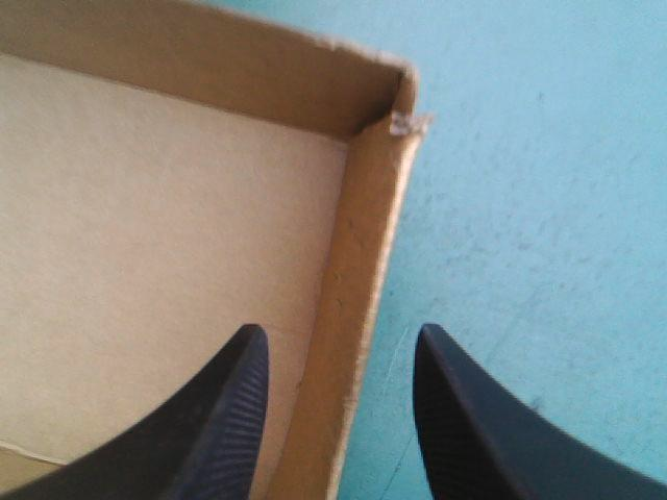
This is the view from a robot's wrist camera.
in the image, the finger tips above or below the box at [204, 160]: below
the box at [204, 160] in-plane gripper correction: 6.1 centimeters to the left; 1.7 centimeters up
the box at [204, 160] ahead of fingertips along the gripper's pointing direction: 13.1 centimeters
